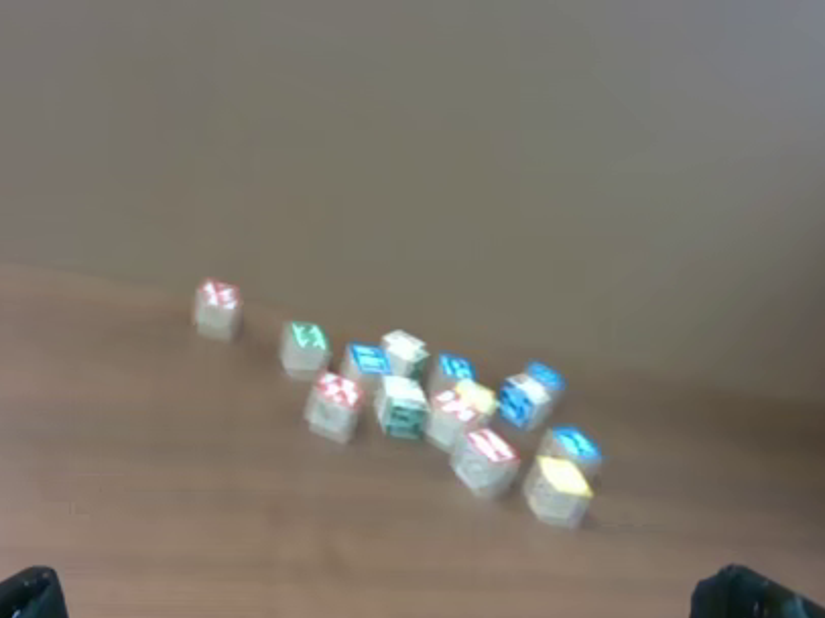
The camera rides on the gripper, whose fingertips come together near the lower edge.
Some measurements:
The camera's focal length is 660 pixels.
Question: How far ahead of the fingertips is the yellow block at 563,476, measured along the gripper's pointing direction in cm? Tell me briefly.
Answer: 30.9 cm or so.

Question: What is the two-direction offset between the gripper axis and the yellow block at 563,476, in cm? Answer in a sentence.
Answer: The gripper should go 11.8 cm right and 19.8 cm down.

